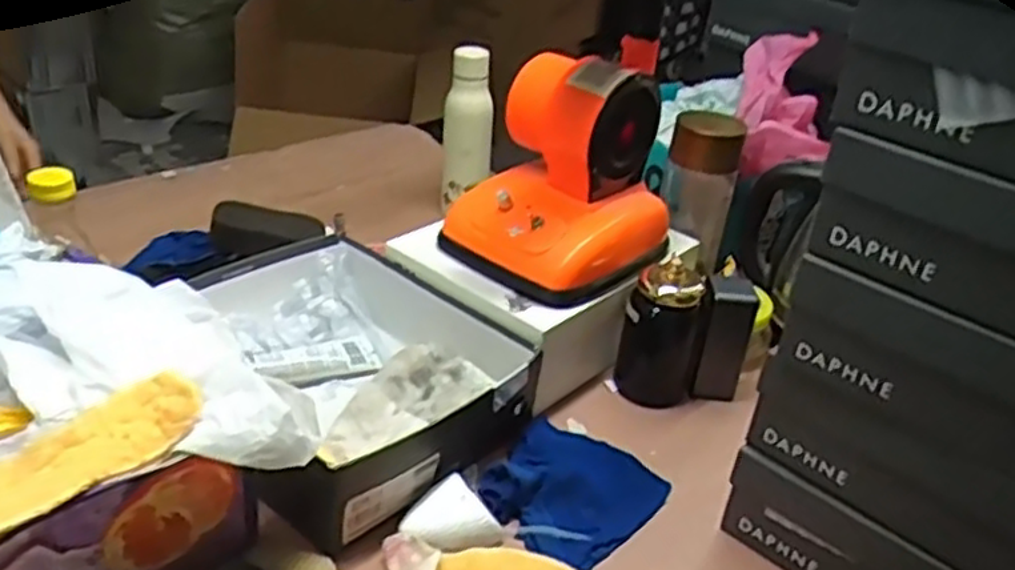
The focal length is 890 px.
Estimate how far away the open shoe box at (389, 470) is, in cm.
85.2
